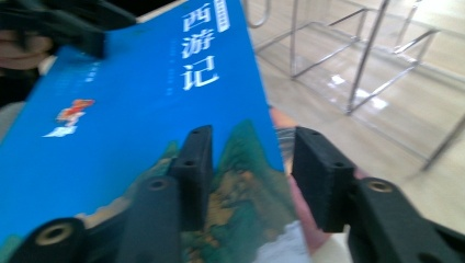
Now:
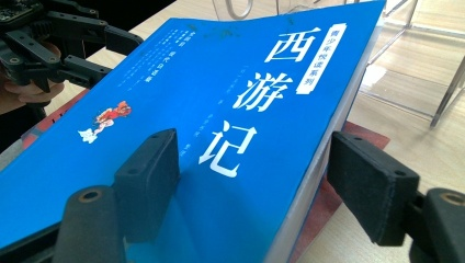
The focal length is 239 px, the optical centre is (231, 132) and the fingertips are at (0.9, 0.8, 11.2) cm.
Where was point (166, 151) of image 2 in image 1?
[166, 170]
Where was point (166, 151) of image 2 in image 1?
[166, 170]
